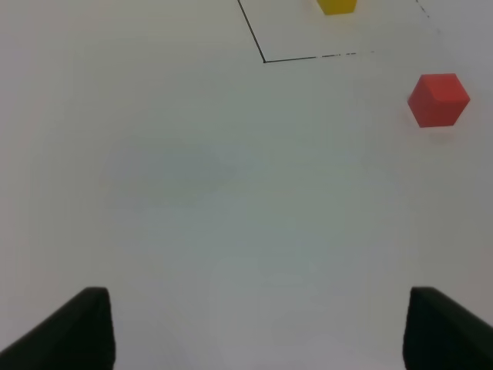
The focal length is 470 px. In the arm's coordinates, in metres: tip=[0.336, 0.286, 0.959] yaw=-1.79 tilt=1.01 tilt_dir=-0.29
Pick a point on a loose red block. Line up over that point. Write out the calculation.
Loose red block: at (438, 99)
Going straight down, the gripper lands: below the image
Error right in the image ≈ 0.201 m
Error up in the image ≈ 0.277 m
Image right, in the arm's axes = (cos(yaw), sin(yaw)) = (cos(-1.79), sin(-1.79)) = (-0.217, -0.976)
Image up, in the arm's axes = (-sin(yaw), cos(yaw)) = (0.976, -0.217)
Move = error right × image right + error up × image up = 0.201 × (-0.217, -0.976) + 0.277 × (0.976, -0.217) = (0.227, -0.256) m
Target = tip + move = (0.336, 0.286) + (0.227, -0.256) = (0.563, 0.030) m
Length of the move = √(0.227² + (-0.256)²) = 0.342 m
Lined up before the move (within 0.02 m)? 0.342 ≥ 0.02, so no
